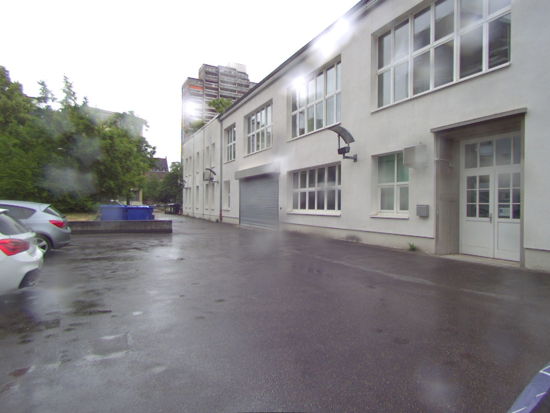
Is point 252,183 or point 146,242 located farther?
point 252,183

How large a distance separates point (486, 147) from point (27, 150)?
25575 mm

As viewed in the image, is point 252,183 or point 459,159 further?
point 252,183

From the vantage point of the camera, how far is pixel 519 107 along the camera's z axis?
7744mm

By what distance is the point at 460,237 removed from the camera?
10.0 metres

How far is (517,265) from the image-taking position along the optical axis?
7.87m

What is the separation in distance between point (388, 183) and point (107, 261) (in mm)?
9130

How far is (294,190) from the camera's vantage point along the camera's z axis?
18.1 metres

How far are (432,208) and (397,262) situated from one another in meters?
2.37

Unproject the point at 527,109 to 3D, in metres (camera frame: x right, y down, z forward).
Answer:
(5.65, -2.08, 7.60)

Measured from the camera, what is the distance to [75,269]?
7.68 m

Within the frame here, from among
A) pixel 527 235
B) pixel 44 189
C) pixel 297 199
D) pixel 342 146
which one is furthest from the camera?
pixel 44 189

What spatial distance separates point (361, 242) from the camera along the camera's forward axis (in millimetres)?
12778

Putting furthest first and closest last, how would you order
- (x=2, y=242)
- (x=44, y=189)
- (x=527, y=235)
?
(x=44, y=189), (x=527, y=235), (x=2, y=242)

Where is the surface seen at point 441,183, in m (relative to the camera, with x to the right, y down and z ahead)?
(4.81, -0.64, 9.80)

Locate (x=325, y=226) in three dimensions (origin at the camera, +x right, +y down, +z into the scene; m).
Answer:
(2.22, 0.84, 14.96)

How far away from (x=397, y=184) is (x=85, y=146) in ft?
62.2

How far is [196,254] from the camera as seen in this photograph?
1025 cm

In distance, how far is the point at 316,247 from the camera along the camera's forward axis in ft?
37.6

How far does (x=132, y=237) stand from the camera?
1440cm

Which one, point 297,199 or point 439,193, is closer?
point 439,193

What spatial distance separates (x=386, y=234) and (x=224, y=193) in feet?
60.9

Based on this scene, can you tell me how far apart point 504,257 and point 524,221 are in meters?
1.49
